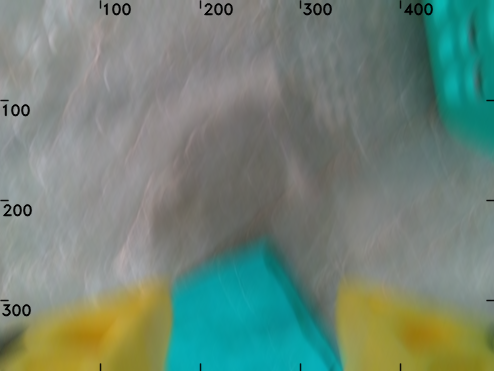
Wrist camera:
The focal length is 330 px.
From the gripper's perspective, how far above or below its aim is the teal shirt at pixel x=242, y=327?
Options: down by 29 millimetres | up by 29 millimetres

down by 29 millimetres

